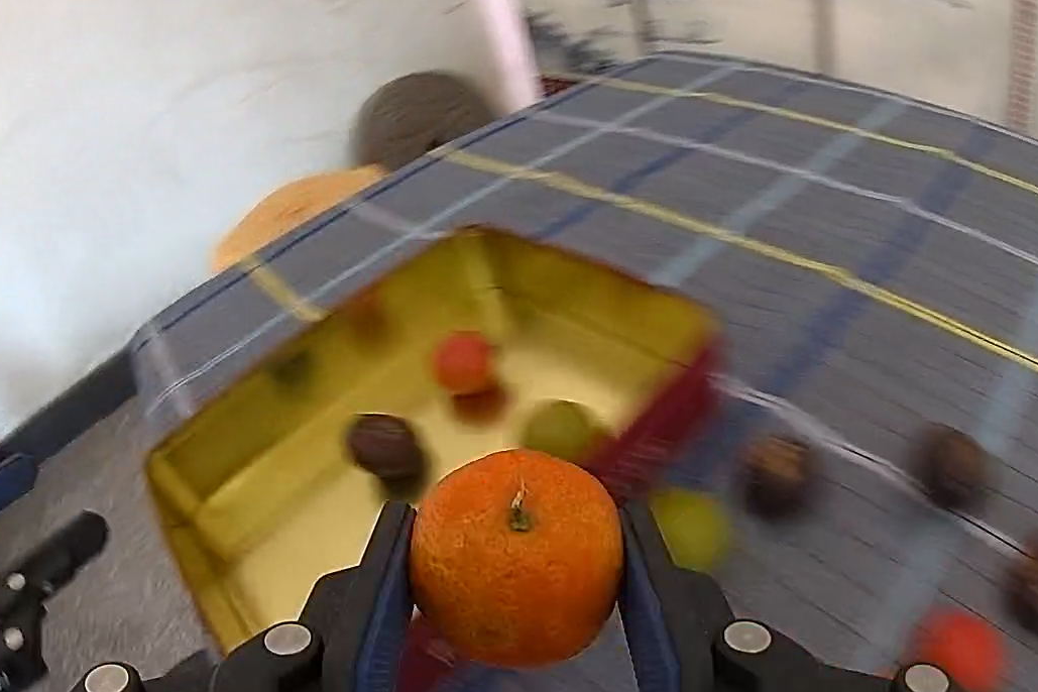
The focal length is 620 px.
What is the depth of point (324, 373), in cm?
33.2
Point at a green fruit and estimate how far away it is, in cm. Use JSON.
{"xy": [695, 525], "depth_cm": 20.2}
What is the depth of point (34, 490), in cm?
138.9
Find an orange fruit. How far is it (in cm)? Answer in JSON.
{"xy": [515, 561], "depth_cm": 9.6}
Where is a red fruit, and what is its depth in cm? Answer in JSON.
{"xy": [465, 361], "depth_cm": 30.6}
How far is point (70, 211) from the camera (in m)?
1.285
